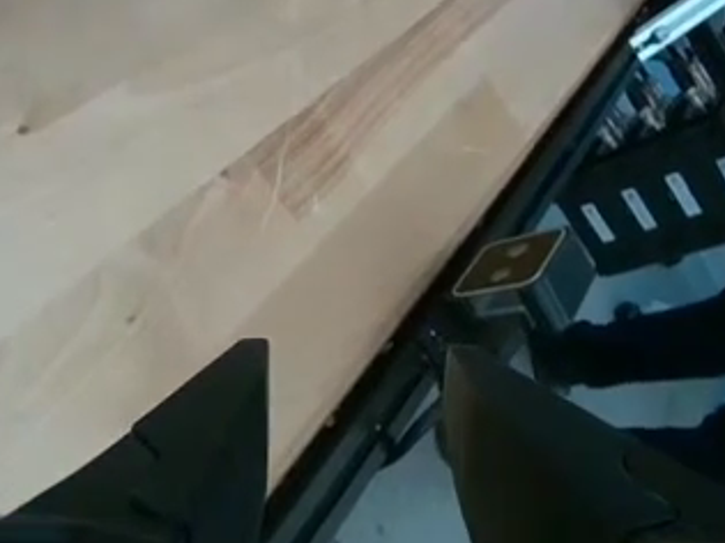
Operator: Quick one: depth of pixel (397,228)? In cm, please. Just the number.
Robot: 34.3
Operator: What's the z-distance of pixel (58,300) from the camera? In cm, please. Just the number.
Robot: 22.4
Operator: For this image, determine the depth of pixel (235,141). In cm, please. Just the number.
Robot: 29.0
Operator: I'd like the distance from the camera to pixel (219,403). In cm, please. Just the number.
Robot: 8.2
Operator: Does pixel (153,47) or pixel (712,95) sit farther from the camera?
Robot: pixel (712,95)
